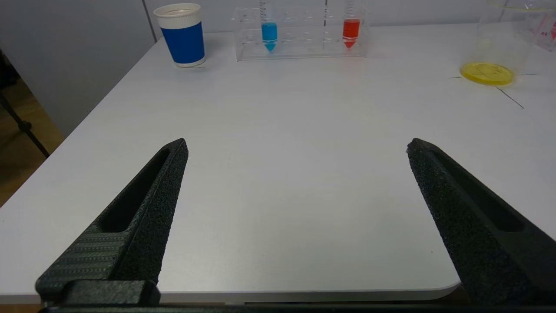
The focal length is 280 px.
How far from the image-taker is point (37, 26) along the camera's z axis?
2.266 ft

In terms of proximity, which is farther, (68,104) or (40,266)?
(68,104)

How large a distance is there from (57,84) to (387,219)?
3.154ft

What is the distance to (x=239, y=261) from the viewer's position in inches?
8.95

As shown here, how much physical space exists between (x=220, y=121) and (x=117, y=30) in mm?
514

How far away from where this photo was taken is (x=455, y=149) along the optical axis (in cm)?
31.8

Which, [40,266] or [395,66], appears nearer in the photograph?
[40,266]

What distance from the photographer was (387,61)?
0.504 metres

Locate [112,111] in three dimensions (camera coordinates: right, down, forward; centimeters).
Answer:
(-24.1, -6.3, 41.3)

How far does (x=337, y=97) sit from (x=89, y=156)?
340mm

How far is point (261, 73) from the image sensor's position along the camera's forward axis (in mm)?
490

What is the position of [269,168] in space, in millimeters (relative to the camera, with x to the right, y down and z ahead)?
(-7, 15, 308)

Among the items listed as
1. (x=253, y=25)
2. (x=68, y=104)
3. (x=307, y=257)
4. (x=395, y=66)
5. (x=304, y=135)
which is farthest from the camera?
(x=68, y=104)

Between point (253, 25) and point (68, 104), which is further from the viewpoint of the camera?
point (68, 104)

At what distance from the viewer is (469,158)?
30.6cm

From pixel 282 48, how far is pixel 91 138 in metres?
0.354

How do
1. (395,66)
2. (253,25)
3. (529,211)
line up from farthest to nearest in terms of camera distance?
(253,25) → (395,66) → (529,211)

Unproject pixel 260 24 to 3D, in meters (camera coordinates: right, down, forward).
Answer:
(-0.029, -0.257, 0.552)

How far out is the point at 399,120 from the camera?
0.366m

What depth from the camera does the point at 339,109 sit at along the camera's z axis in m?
0.391

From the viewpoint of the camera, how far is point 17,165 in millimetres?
1663

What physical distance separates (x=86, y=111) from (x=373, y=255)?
960 millimetres

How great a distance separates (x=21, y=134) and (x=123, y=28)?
182.0cm
